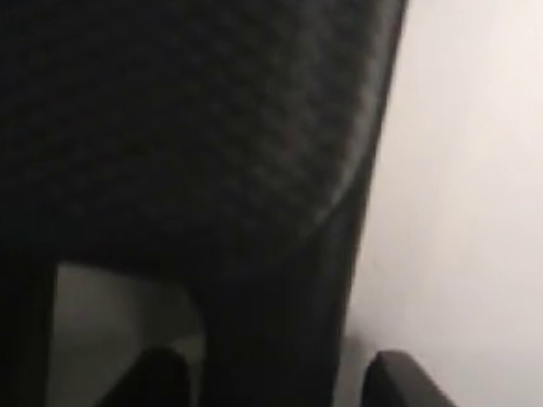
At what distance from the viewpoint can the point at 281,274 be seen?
8.7 centimetres

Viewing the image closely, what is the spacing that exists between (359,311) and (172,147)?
69 mm

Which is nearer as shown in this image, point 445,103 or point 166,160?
point 166,160

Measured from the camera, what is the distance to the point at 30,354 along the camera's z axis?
0.388ft

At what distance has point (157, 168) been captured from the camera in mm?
69

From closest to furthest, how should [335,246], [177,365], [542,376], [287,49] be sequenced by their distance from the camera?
1. [287,49]
2. [335,246]
3. [177,365]
4. [542,376]

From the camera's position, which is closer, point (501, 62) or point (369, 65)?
point (369, 65)

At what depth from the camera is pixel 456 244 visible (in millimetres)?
127

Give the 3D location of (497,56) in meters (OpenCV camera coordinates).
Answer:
(0.029, -0.019, 0.119)

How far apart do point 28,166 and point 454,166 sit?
0.07 meters

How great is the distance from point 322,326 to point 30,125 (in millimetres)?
36

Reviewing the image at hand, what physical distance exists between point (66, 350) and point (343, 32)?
87 millimetres

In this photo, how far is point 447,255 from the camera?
0.418 feet

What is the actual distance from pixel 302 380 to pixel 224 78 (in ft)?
0.12

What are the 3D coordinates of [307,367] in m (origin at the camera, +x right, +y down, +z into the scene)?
(0.004, 0.016, 0.092)

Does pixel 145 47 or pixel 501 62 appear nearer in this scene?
pixel 145 47

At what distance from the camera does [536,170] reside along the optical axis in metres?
0.12

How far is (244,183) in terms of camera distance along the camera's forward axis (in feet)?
0.23

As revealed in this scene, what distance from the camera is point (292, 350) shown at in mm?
90

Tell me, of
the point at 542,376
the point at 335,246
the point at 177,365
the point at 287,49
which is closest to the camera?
the point at 287,49

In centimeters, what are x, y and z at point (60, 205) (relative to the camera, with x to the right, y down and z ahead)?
(-1.6, 0.0, 7.1)

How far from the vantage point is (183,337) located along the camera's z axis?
0.444ft
